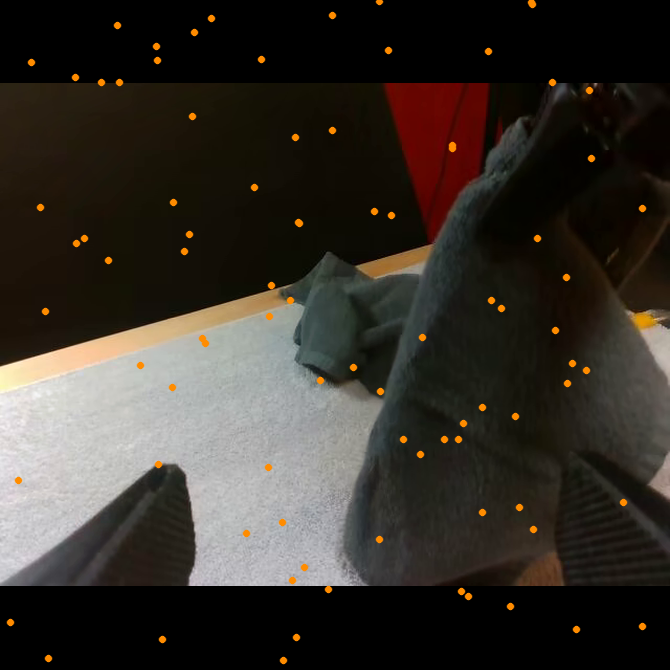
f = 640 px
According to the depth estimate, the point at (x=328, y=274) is 0.82 m from the camera.
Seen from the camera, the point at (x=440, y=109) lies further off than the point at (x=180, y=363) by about 0.32 m.
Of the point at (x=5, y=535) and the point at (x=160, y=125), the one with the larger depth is the point at (x=160, y=125).
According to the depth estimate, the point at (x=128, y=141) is 0.81 m from the camera.
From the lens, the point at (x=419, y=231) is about 1.05 m away.
